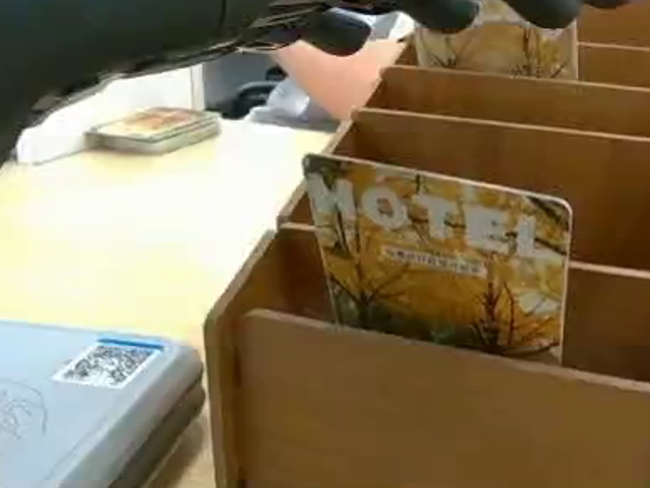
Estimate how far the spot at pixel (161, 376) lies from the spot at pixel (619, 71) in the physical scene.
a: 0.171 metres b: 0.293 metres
a
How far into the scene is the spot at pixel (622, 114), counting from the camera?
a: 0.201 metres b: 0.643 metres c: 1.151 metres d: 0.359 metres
a
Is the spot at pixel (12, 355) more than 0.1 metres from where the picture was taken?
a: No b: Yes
b
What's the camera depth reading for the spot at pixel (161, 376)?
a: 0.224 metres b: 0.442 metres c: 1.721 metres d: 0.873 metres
a
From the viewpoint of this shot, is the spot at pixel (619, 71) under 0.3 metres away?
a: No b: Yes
b
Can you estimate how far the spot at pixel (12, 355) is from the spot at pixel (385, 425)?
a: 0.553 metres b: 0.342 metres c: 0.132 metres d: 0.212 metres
c
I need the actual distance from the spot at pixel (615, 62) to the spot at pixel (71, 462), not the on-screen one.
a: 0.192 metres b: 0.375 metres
a
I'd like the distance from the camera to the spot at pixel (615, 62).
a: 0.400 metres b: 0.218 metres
b
